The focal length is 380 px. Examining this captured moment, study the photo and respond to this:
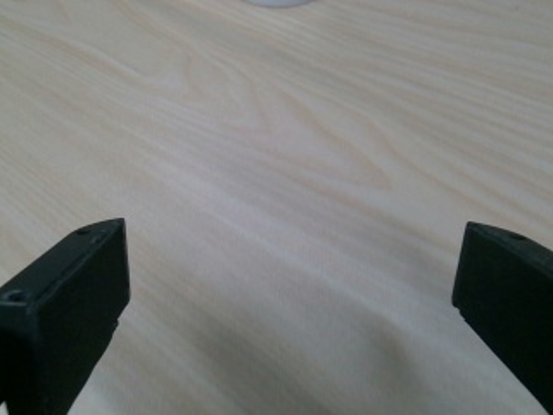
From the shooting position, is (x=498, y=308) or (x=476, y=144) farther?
(x=476, y=144)

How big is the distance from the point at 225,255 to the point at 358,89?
0.336ft

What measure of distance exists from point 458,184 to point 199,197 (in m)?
0.103

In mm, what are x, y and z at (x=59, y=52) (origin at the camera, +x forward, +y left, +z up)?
(191, 115, 82)

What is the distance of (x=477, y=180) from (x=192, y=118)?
12.2cm

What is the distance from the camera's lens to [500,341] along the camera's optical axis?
0.083 metres

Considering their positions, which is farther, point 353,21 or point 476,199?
point 353,21

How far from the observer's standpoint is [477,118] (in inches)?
6.72

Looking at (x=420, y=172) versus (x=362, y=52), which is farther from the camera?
(x=362, y=52)

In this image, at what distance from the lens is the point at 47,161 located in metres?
0.154

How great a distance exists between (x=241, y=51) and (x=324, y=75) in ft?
0.148

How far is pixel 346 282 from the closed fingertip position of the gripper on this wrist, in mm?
34

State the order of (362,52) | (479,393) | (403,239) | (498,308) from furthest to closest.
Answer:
(362,52), (403,239), (479,393), (498,308)

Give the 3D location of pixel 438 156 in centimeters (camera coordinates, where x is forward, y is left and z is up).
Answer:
(16.0, -6.7, 2.1)

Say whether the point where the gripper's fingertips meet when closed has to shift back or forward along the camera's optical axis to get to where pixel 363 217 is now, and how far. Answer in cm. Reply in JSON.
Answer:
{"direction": "forward", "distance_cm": 3.2}

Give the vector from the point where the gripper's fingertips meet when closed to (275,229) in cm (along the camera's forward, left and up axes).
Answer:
(2.8, 0.2, 0.0)

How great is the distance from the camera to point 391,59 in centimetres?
19.0

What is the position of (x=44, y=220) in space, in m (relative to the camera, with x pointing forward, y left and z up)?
(0.140, 0.091, -0.005)

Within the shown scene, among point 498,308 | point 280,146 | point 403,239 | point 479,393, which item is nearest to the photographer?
point 498,308

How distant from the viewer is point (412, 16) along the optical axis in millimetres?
209

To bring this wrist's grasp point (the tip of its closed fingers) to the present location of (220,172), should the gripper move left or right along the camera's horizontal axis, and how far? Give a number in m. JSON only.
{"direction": "left", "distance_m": 0.025}

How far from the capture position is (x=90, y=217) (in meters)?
0.141

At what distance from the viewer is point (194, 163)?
0.155 m

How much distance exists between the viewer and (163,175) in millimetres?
152

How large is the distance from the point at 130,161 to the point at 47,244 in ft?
0.150

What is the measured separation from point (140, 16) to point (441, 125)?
0.559ft

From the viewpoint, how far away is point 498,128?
0.168m
